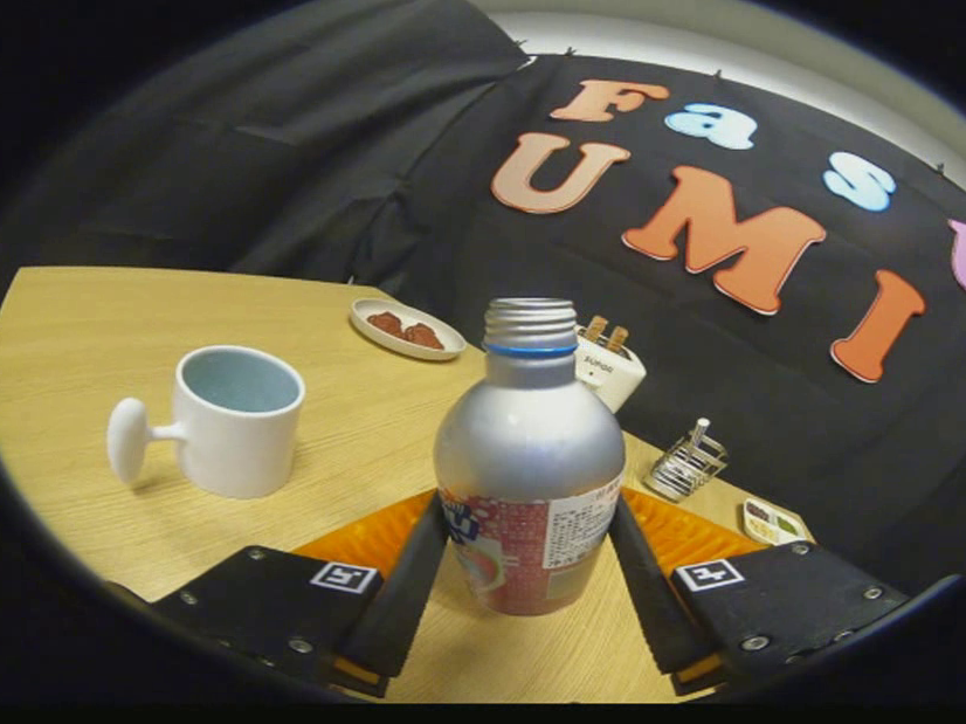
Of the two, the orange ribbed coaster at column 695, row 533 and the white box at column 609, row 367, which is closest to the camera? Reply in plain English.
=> Of the orange ribbed coaster at column 695, row 533 and the white box at column 609, row 367, the shallower in depth is the orange ribbed coaster.
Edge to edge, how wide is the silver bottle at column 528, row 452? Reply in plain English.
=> Side to side, the width of the silver bottle at column 528, row 452 is about 5.9 centimeters.
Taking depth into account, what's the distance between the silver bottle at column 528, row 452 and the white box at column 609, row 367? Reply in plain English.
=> The white box at column 609, row 367 lies at a distance from the silver bottle at column 528, row 452 of about 39.0 centimeters.
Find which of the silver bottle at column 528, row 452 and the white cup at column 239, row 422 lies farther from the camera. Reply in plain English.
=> Between the silver bottle at column 528, row 452 and the white cup at column 239, row 422, the more distant from the lens is the white cup.
